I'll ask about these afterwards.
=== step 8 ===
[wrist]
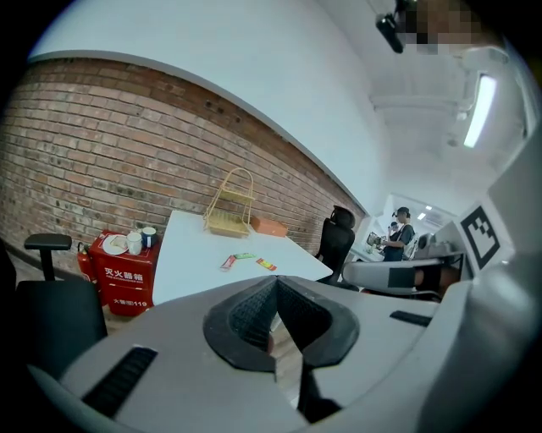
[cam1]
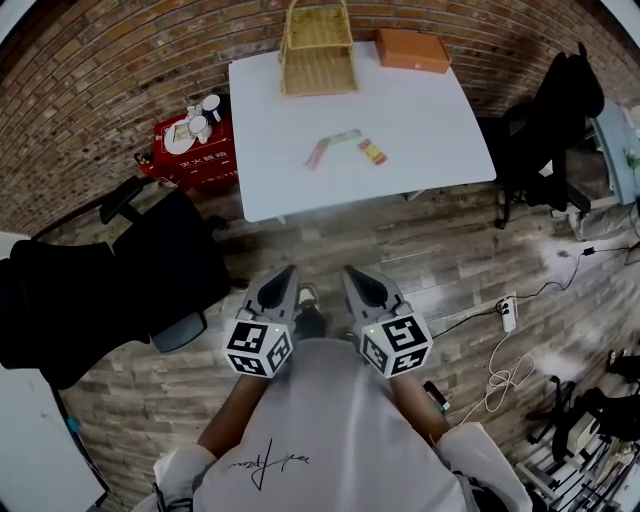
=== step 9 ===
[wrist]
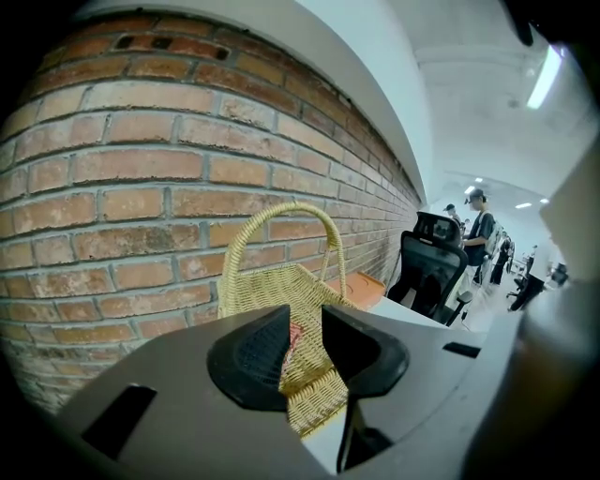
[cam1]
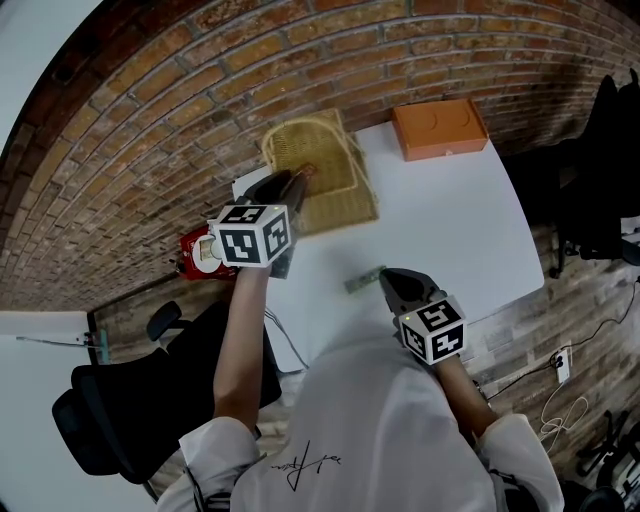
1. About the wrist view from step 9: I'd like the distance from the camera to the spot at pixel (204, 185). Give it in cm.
19.9 cm
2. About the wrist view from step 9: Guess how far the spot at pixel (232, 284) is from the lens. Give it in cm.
10.5 cm
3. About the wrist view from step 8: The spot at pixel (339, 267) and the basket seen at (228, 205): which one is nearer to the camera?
the basket seen at (228, 205)
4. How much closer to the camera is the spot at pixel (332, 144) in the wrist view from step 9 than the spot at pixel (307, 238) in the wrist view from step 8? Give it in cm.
113.2 cm
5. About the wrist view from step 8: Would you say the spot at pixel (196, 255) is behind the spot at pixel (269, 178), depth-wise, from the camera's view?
no
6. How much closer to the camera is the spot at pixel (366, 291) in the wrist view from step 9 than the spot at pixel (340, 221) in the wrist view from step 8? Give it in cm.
64.2 cm
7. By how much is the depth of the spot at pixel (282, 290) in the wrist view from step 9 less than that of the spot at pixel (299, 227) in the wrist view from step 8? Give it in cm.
107.0 cm
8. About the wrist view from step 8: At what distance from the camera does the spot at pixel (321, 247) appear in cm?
137.3 cm
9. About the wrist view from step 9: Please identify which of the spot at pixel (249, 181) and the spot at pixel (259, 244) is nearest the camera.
the spot at pixel (249, 181)
